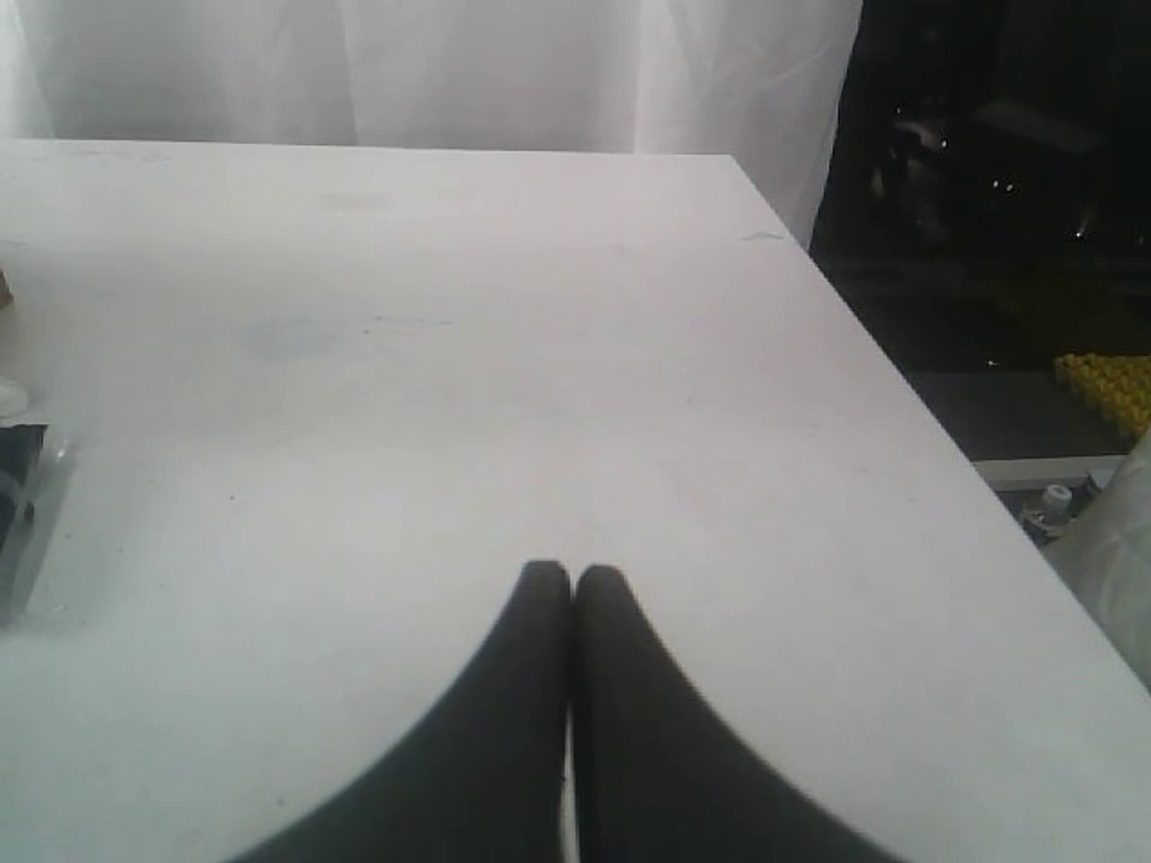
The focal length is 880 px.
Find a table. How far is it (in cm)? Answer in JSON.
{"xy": [448, 396], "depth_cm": 44.2}
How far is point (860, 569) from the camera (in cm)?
35.9
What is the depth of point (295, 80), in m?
0.71
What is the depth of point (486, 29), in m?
0.70
